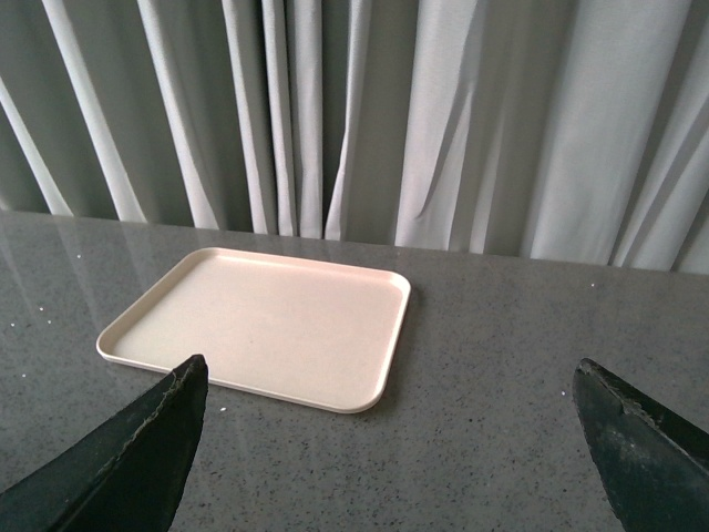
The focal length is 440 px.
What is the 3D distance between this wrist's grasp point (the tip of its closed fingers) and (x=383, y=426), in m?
0.300

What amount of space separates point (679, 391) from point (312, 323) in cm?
36.6

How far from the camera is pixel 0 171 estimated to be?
72.1cm

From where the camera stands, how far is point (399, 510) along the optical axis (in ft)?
1.040

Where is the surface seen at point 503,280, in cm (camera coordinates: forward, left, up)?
(57.1, -19.2, -1.3)

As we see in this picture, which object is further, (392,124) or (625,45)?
(392,124)

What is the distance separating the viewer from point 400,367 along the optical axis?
438mm

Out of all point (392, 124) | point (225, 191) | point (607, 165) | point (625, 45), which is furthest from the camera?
point (225, 191)

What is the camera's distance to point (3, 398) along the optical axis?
40.4cm

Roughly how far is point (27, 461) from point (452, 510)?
1.099ft

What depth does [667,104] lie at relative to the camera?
18.41 inches

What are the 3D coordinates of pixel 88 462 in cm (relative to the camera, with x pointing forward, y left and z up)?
(6.5, 4.0, -2.9)

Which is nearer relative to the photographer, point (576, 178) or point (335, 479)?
point (335, 479)

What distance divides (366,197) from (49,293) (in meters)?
0.429

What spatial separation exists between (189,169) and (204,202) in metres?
0.055

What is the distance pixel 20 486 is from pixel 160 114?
672 mm

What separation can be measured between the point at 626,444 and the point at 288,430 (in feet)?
1.081

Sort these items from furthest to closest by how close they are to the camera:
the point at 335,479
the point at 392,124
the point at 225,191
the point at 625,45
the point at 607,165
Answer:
the point at 225,191 > the point at 392,124 > the point at 607,165 > the point at 625,45 > the point at 335,479

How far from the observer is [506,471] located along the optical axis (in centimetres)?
34.3

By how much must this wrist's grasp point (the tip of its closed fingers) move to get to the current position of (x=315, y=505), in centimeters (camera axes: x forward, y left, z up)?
(22.0, 3.7, -14.9)

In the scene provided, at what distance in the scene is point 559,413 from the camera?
15.32 inches

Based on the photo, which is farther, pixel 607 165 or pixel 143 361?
pixel 607 165

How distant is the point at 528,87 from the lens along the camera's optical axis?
1.670ft

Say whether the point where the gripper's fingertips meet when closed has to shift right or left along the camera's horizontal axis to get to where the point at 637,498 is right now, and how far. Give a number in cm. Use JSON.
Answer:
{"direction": "right", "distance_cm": 4.4}

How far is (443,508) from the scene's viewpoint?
12.54 inches

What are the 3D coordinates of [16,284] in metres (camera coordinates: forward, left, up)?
(0.564, 0.438, -0.017)

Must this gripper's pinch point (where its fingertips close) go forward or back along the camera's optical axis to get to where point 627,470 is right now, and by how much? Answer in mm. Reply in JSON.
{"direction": "back", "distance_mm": 18}
